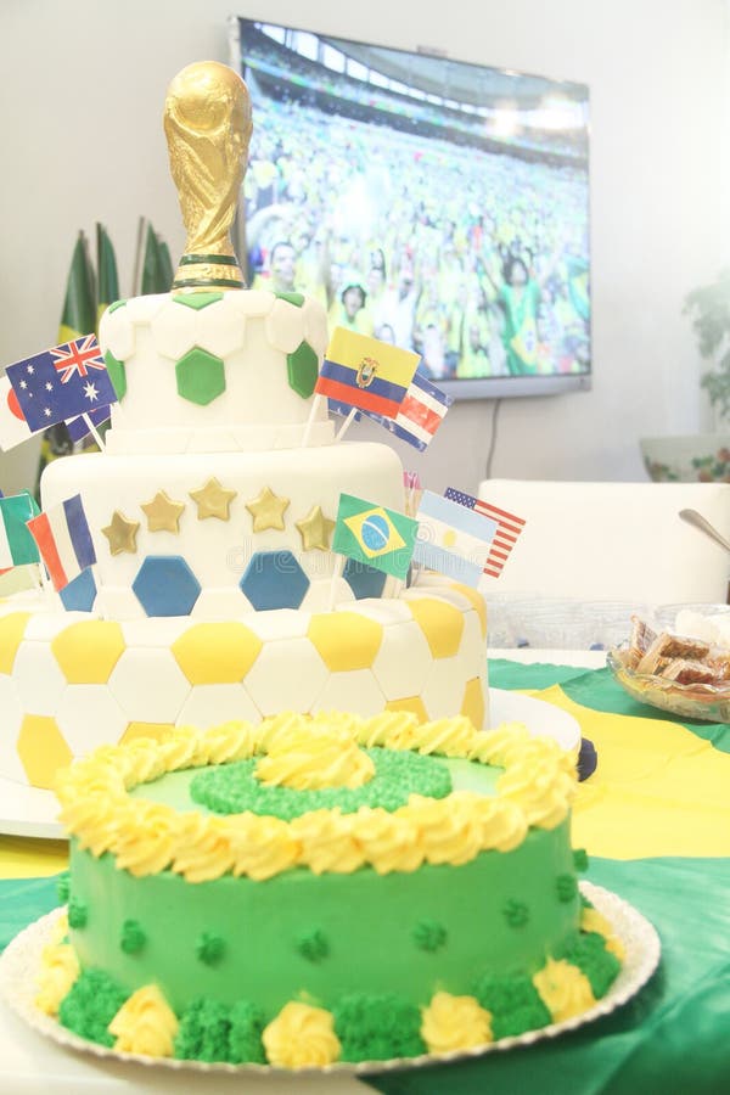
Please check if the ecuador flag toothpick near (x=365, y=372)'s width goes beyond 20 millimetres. Yes
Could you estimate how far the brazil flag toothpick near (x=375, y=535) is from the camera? About 1133 millimetres
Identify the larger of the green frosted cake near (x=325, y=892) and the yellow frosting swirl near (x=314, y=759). The green frosted cake
